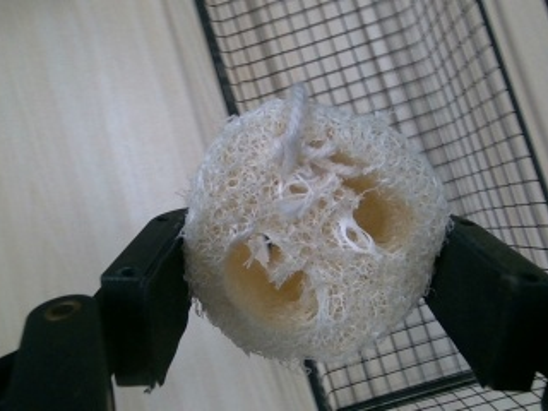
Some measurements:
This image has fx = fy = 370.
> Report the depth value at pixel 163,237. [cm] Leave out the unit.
7.9
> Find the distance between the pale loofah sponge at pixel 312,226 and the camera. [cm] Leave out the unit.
7.1
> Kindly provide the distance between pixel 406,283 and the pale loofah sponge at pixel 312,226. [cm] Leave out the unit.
2.2
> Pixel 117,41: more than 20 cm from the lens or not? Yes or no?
yes
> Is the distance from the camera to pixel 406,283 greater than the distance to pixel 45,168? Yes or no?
no
